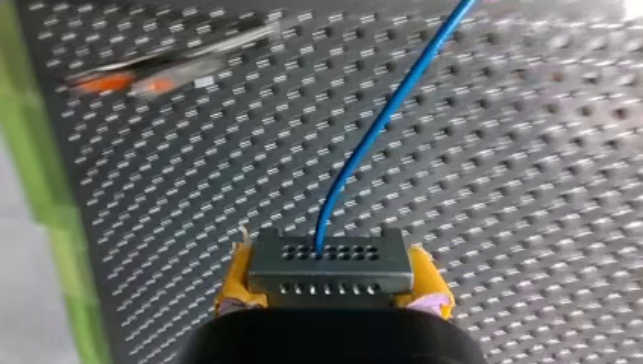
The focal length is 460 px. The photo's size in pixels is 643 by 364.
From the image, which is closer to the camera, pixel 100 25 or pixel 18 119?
pixel 100 25

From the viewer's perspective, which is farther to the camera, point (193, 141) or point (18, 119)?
point (18, 119)

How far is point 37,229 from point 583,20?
47.2 cm

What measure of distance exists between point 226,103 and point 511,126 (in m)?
0.196

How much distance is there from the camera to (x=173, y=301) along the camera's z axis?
0.436 metres

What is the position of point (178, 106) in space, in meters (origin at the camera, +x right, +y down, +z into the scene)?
(-0.108, -0.065, 0.340)

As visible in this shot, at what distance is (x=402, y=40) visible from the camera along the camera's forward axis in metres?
0.284

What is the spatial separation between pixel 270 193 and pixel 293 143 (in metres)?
0.048

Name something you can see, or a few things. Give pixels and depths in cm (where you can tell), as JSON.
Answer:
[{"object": "perforated table", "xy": [531, 188], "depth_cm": 30.8}, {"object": "grey connector", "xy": [331, 257]}, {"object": "blue cable", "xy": [384, 120]}]

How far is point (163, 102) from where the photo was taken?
1.120ft

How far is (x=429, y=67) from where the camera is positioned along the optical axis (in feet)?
0.945

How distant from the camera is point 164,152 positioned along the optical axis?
36.1cm

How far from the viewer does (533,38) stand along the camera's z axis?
0.268m

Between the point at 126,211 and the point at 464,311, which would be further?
the point at 126,211

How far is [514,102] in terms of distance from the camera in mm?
286

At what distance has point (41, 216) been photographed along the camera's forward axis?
1.393ft

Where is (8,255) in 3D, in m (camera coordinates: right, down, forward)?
(-0.321, 0.062, 0.466)

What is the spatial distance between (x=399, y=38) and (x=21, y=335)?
0.537 metres
